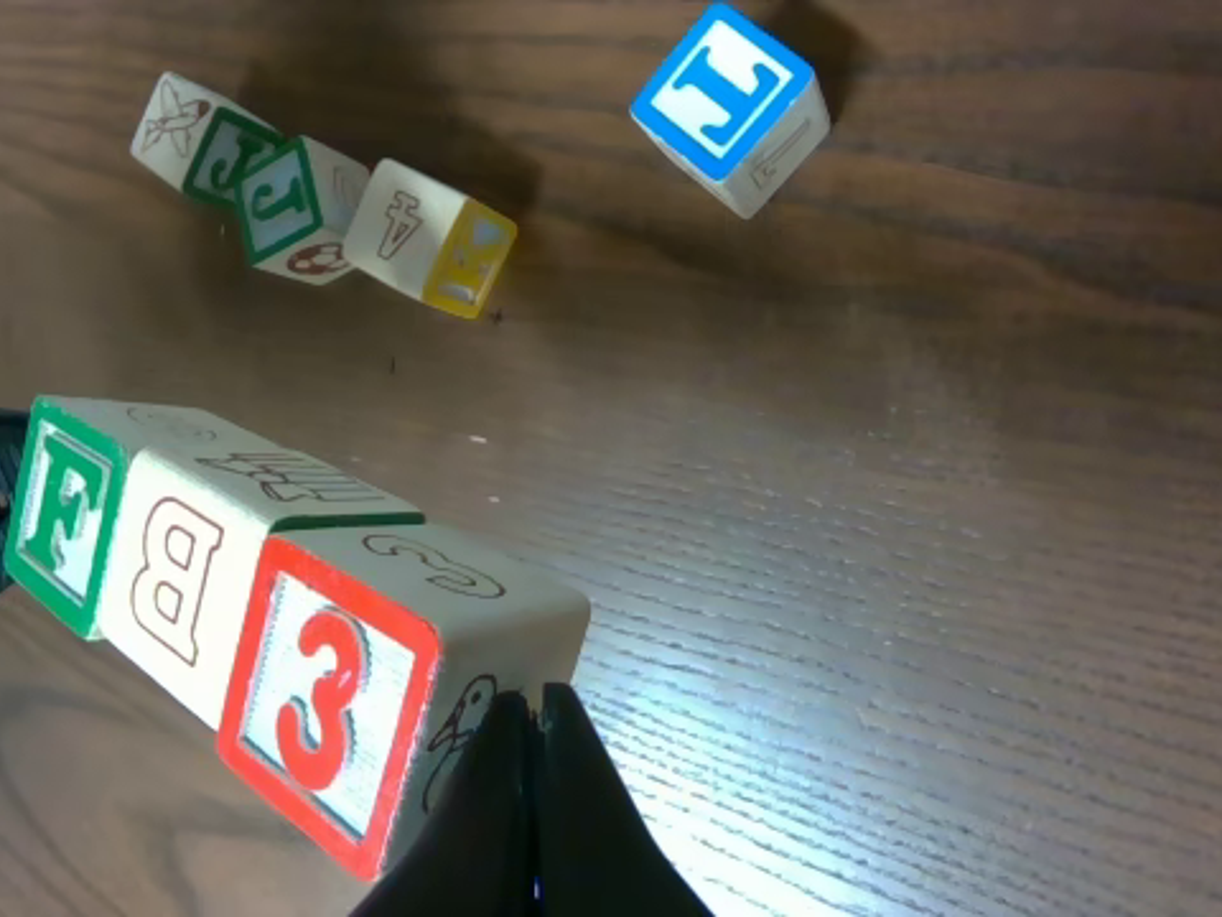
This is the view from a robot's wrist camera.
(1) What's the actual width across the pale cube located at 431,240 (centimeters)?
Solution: 2.8 centimetres
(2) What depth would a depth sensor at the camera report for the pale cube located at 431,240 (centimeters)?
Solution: 21.0 centimetres
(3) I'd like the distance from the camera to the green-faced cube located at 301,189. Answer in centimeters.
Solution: 23.1 centimetres
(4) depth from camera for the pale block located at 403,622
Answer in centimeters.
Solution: 8.6 centimetres
